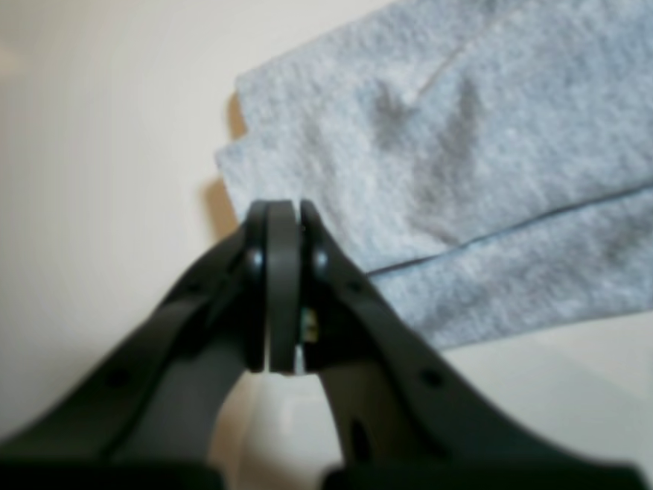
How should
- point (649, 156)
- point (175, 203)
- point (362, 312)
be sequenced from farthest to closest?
point (175, 203), point (649, 156), point (362, 312)

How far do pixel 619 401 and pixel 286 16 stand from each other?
20.4 cm

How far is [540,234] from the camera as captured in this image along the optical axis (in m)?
0.155

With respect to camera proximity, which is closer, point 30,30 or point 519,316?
point 519,316

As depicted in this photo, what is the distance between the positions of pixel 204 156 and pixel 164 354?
0.525 feet

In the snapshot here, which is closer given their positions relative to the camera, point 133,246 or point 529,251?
point 529,251

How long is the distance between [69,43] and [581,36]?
0.276m

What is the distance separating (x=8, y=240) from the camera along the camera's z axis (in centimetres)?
25.6

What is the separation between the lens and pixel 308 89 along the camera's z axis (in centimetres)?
18.2

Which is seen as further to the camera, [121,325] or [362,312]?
[121,325]

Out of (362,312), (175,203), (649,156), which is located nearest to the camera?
(362,312)

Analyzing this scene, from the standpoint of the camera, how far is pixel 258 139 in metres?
0.171

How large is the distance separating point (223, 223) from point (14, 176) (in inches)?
6.99

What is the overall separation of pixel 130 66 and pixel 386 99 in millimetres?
155

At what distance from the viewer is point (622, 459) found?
0.475 ft

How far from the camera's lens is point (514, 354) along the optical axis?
0.515ft

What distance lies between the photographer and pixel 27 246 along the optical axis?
0.250 metres

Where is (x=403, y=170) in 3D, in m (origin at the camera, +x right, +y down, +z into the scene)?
(0.031, -0.030, 0.169)

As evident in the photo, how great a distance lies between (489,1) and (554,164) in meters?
0.071

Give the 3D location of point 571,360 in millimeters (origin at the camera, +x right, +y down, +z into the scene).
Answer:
(84, 40, 151)

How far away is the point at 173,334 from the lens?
70 mm

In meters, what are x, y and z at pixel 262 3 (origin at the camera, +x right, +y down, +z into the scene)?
(-0.032, -0.119, 0.196)

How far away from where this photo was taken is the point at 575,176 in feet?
0.488
